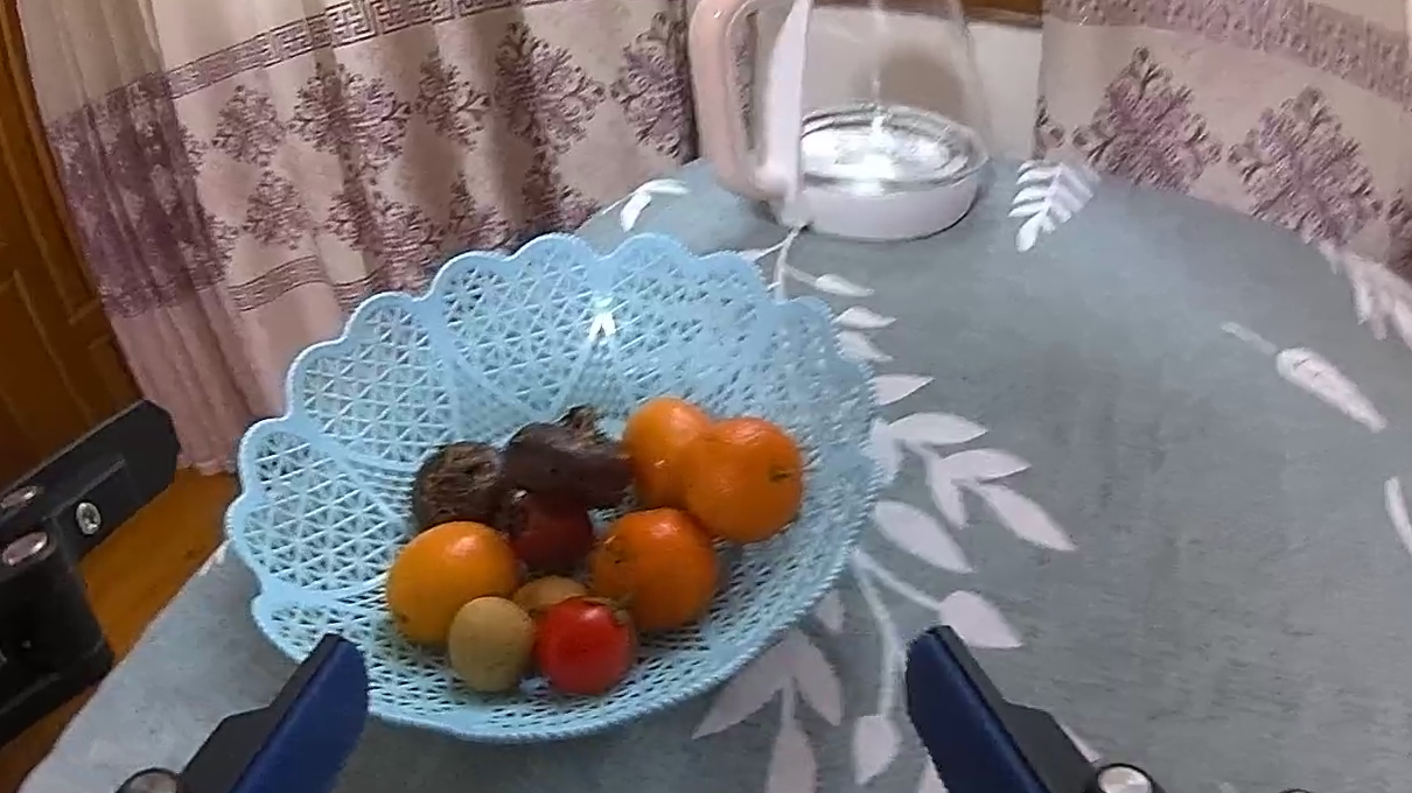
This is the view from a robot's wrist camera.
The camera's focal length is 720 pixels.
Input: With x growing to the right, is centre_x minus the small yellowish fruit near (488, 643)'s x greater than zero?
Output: Yes
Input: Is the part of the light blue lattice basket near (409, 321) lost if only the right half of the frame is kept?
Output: Yes
